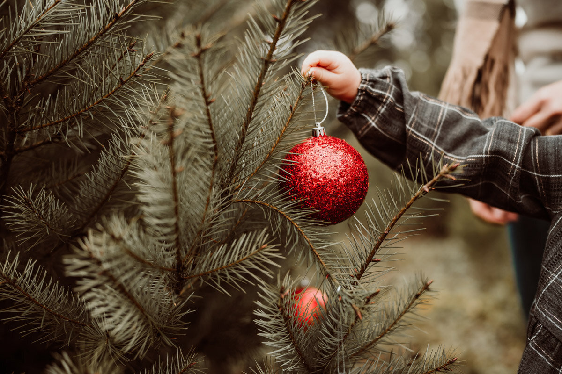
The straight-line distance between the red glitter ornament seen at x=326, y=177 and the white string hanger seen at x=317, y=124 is 6.8 centimetres.
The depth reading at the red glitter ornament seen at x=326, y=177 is 39.8 centimetres.
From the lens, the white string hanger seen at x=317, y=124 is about 44.1 centimetres away.
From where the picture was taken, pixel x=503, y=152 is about 44.4 centimetres away.
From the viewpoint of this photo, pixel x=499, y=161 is 44.9 centimetres away.
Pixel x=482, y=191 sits 47.0 centimetres from the camera.
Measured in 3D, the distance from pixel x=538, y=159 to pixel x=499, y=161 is 3.4 centimetres.
